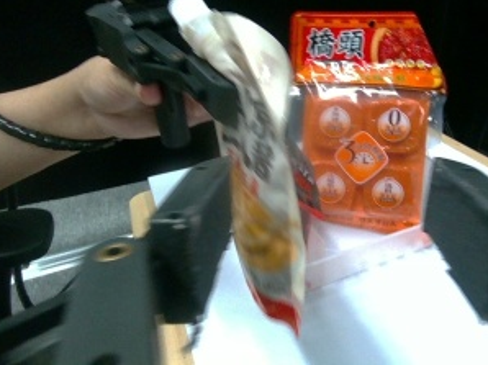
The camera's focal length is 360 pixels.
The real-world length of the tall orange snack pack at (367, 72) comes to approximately 255mm.
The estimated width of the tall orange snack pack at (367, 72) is 163mm.
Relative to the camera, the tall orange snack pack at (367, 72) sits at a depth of 419mm.
